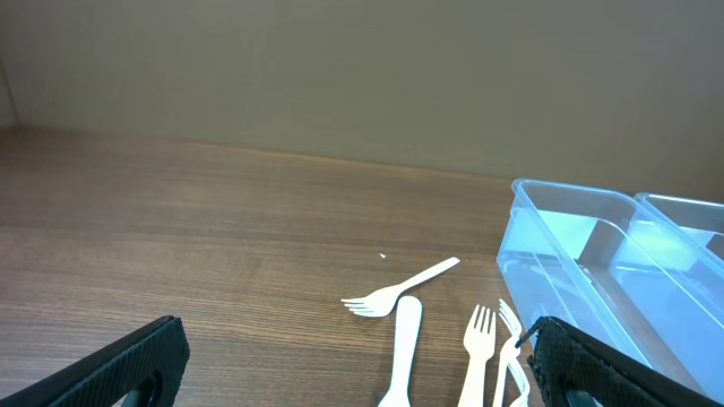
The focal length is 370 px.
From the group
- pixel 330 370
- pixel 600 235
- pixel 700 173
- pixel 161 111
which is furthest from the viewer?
pixel 700 173

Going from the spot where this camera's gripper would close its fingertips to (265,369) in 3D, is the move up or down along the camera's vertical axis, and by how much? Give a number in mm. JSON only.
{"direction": "down", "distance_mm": 88}

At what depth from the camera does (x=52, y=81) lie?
56.8 centimetres

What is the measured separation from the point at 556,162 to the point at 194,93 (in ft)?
1.996

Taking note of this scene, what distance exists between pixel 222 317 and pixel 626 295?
1.365 ft

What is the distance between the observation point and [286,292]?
340 millimetres

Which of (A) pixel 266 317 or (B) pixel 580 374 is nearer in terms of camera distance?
(B) pixel 580 374

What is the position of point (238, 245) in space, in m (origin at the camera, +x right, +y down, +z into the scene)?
(-0.132, 0.044, 0.391)

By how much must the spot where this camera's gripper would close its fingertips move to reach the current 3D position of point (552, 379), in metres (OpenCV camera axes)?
(0.046, 0.008, -0.009)

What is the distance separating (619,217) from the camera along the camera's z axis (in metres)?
0.401

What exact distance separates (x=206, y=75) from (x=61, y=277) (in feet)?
1.172

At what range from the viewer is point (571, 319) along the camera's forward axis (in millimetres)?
273

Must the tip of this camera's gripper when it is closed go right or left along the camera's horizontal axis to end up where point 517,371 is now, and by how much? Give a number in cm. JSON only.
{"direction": "right", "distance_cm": 12.6}

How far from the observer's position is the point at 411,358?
0.944 ft

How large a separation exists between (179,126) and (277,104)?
171 millimetres

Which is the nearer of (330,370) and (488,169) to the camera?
(330,370)

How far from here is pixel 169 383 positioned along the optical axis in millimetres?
88

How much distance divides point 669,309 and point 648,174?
15.29 inches

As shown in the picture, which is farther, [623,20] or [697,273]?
[623,20]

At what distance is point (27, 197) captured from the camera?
41.9 centimetres

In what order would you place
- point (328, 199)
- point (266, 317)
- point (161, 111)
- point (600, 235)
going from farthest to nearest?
point (161, 111) → point (328, 199) → point (600, 235) → point (266, 317)

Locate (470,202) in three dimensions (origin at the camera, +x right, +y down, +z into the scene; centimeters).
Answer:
(16.1, -0.2, 54.5)

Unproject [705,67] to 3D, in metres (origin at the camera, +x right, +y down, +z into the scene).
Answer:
(0.515, -0.206, 0.546)

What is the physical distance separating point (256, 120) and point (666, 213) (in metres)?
0.570

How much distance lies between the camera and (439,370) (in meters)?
0.287

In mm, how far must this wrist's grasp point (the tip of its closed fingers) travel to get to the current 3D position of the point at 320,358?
209

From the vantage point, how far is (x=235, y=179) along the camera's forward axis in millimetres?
518
